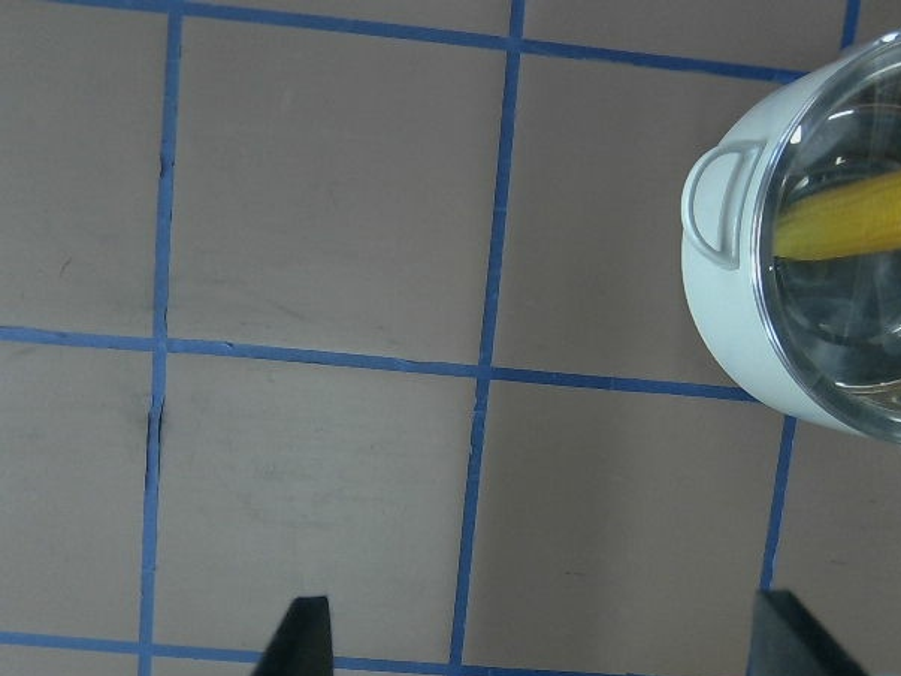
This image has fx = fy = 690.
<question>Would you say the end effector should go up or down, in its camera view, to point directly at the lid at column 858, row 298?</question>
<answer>up</answer>
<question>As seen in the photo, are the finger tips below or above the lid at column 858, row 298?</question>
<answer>below</answer>
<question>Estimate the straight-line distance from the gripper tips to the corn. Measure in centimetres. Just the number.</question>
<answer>39.1</answer>
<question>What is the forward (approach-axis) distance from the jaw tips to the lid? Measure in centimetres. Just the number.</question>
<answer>33.3</answer>
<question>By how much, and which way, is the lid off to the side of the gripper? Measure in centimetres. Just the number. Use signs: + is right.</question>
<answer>25.2</answer>
